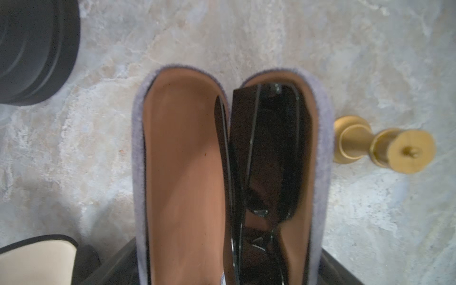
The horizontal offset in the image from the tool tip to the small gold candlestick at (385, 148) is 0.07 m to the right.
